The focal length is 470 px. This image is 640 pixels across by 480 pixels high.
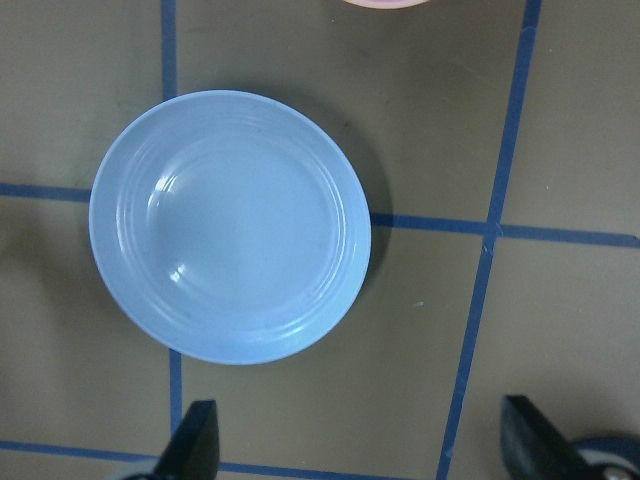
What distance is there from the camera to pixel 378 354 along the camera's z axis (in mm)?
383

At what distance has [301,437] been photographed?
0.411m

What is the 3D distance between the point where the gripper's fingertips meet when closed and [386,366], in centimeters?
23.5

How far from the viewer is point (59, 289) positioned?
376 mm

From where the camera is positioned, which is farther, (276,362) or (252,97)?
(276,362)

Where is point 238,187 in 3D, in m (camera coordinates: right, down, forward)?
(-0.061, -0.038, 0.339)

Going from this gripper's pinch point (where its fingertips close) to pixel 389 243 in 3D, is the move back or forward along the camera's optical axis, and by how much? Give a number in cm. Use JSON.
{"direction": "forward", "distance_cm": 19.3}

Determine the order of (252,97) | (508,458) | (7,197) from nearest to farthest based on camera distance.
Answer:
(508,458), (252,97), (7,197)

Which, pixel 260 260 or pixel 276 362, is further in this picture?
pixel 276 362

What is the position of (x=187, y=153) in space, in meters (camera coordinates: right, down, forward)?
(-0.095, -0.061, 0.330)

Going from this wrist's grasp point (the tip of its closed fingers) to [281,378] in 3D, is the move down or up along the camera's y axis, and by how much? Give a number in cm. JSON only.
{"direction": "down", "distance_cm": 5.9}

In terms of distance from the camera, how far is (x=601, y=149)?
0.327 meters

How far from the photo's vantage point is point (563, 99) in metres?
0.318

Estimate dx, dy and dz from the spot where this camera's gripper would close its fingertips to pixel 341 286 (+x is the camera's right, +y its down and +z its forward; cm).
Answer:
(0.3, -2.2, 19.2)

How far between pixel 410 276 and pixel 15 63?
1.064 ft

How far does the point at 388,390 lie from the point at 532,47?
28.2 centimetres

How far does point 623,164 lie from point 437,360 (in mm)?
201

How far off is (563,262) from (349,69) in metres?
0.215

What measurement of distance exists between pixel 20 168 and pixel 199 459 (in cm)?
31.5

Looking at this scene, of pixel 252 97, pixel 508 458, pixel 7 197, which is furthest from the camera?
pixel 7 197

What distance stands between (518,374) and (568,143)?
0.617 feet

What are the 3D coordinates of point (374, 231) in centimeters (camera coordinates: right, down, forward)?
(4.0, -0.6, 35.1)

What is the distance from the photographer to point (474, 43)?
1.016ft

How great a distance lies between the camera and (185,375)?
15.61 inches

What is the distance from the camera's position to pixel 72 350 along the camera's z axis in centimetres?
39.3

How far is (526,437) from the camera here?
128 millimetres

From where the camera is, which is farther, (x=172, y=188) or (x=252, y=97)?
(x=172, y=188)
